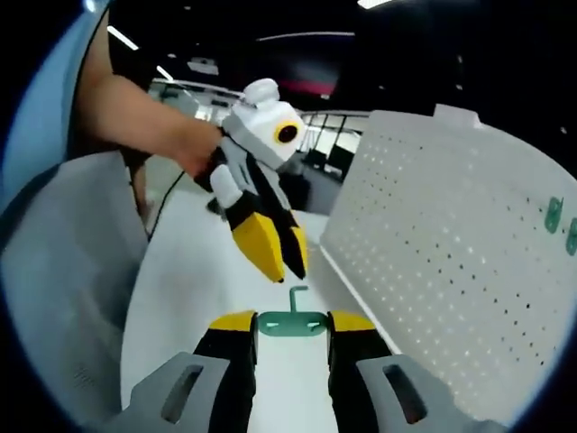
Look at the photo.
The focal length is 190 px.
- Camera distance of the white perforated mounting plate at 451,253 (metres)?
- 0.195 m
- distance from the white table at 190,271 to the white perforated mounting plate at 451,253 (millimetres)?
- 391 mm
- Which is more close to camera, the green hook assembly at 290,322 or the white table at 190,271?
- the green hook assembly
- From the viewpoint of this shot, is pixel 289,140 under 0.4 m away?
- yes
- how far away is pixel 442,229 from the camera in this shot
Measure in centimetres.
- 21.4 cm
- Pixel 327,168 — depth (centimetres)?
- 269.1 cm
